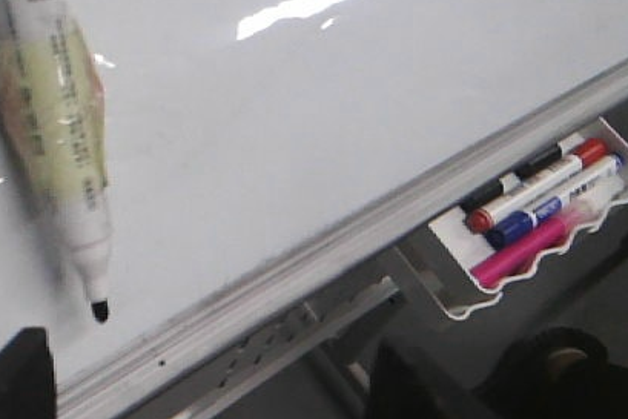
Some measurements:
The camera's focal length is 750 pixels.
Q1. Project the fingertip-to-whiteboard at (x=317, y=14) vector onto the approach axis: how long is it, in cm? Round it. Number only.
A1. 18

Q2. Figure out whether the marker at (x=54, y=126) lies left or right of the hand.
A2. left

Q3. As viewed from the wrist camera, by how much is the whiteboard above or below the gripper's line, in cm? Round it. Number only. Count up as positive.
A3. 3

Q4. State whether the whiteboard appears left or right of the gripper.
A4. right

Q5. What is the remaining forward travel for the fingers to reach the marker at (x=54, y=126), in cm? Round it. Number only.
A5. 9

